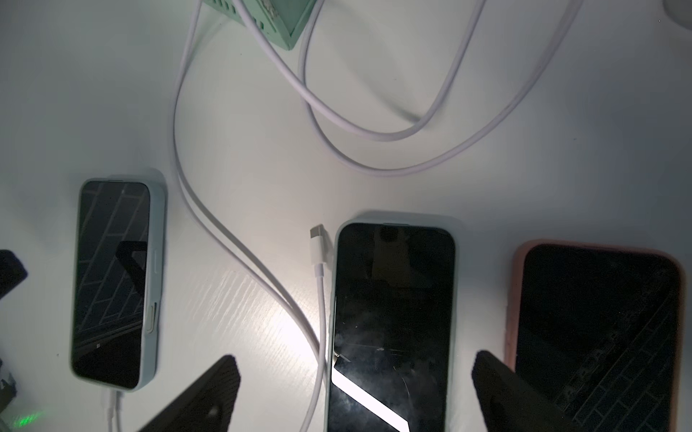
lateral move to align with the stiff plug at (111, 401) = left by 19 centimetres
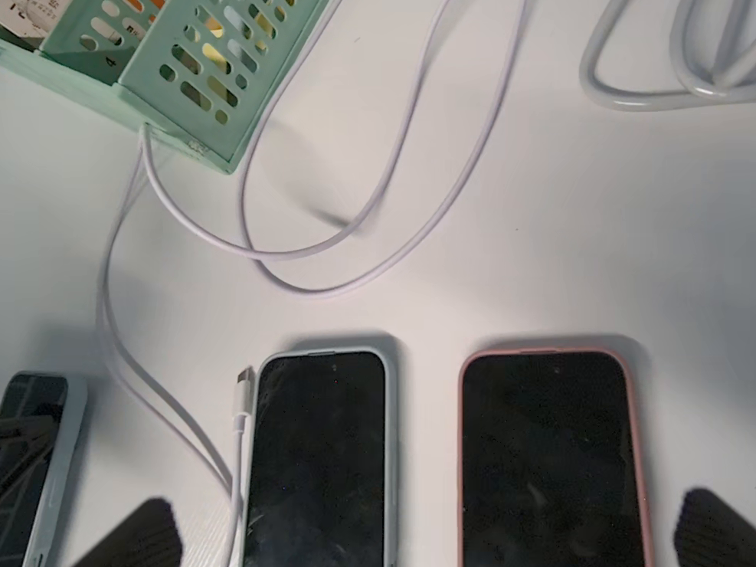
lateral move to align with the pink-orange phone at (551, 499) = right by 5 centimetres
